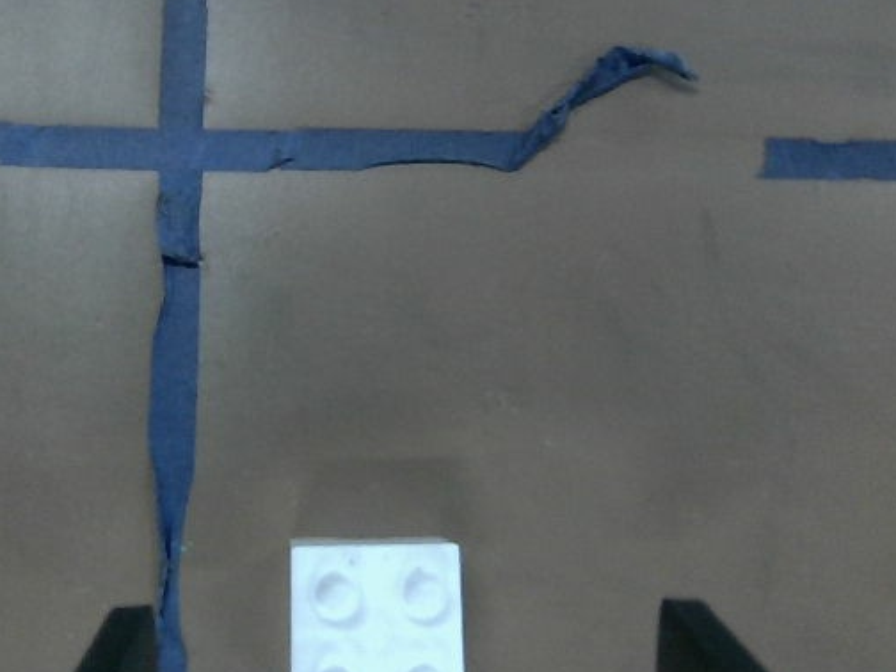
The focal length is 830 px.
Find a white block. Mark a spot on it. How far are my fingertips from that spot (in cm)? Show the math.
Where the fingertips would meet: pixel (402, 623), depth ≈ 16.0 cm
White block: pixel (376, 605), depth ≈ 15.2 cm
Forward = object depth - fingertip depth = 15.2 - 16.0 = -0.8 cm
Right of the fingertips ≈ -0.5 cm
Down from the fingertips ≈ -0.6 cm
Distance = √(forward² + right² + down²) = √((-0.8)² + (-0.5)² + (-0.6)²) = 1.1 cm
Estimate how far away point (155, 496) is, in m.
0.174
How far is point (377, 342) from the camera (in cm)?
18.1
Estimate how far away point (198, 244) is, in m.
0.184
